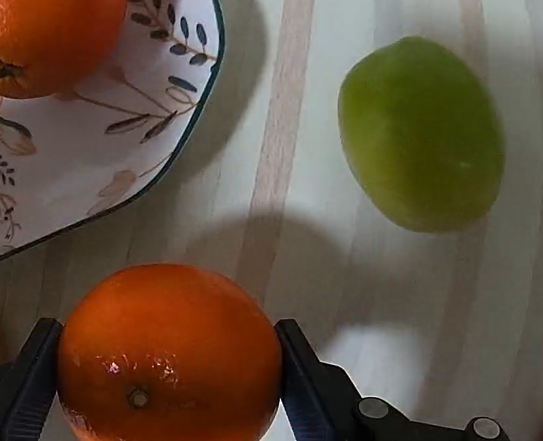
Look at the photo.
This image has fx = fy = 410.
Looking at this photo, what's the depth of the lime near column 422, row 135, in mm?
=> The lime near column 422, row 135 sits about 109 millimeters away.
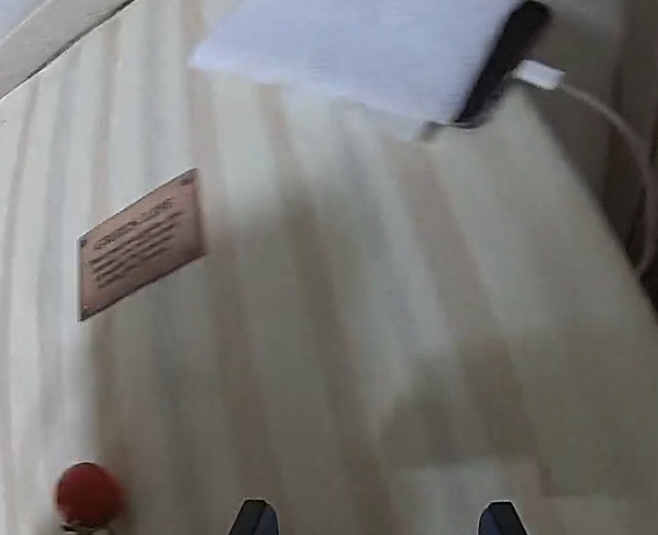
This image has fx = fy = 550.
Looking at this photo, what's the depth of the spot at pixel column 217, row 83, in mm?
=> The spot at pixel column 217, row 83 sits about 271 millimeters away.
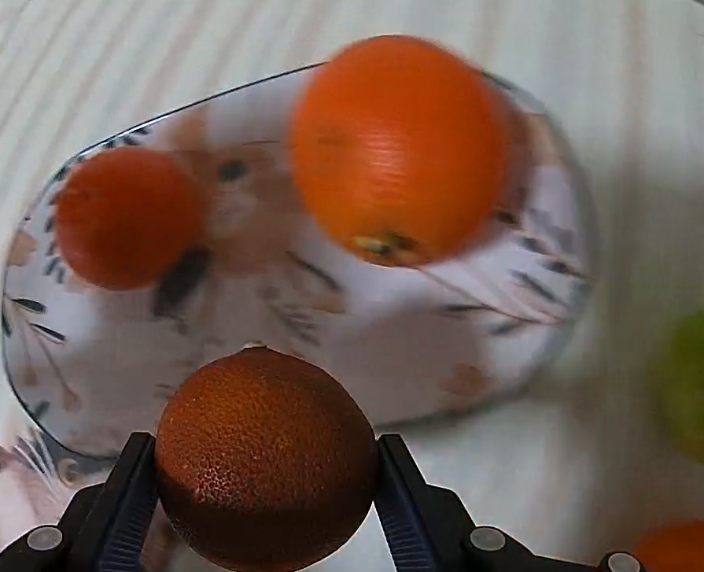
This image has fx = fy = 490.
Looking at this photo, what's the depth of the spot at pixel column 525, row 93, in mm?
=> The spot at pixel column 525, row 93 sits about 219 millimeters away.
